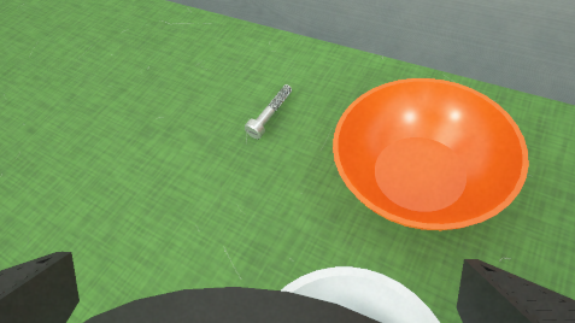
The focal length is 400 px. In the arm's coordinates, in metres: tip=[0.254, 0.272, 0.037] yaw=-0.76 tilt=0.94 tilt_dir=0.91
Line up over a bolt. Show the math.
Bolt: at (257, 125)
Where the gripper would land if lowered vertically: (284, 311)
Error right in the picture ≈ -0.036 m
Error up in the picture ≈ 0.151 m
Picture right, in the arm's axes = (cos(yaw), sin(yaw)) = (cos(-0.76), sin(-0.76)) = (0.725, -0.689)
Picture up, in the arm's axes = (-sin(yaw), cos(yaw)) = (0.689, 0.725)
Move = error right * picture right + error up * picture up = -0.036 * (0.725, -0.689) + 0.151 * (0.689, 0.725) = (0.078, 0.134) m
New position = tip + move = (0.254, 0.272) + (0.078, 0.134) = (0.332, 0.406) m
Length of the move = sqrt(0.078^2 + 0.134^2) = 0.155 m
Lined up to begin with (within 0.02 m)? 0.155 >= 0.02, so no
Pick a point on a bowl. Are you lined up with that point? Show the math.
Bowl: at (430, 153)
Where the gripper would land if lowered vertically: (284, 311)
Error right in the picture ≈ 0.085 m
Error up in the picture ≈ 0.124 m
Picture right, in the arm's axes = (cos(yaw), sin(yaw)) = (cos(-0.76), sin(-0.76)) = (0.725, -0.689)
Picture up, in the arm's axes = (-sin(yaw), cos(yaw)) = (0.689, 0.725)
Move = error right * picture right + error up * picture up = 0.085 * (0.725, -0.689) + 0.124 * (0.689, 0.725) = (0.147, 0.031) m
New position = tip + move = (0.254, 0.272) + (0.147, 0.031) = (0.401, 0.303) m
Length of the move = sqrt(0.147^2 + 0.031^2) = 0.150 m
Lined up (within 0.02 m)? 0.150 >= 0.02, so no
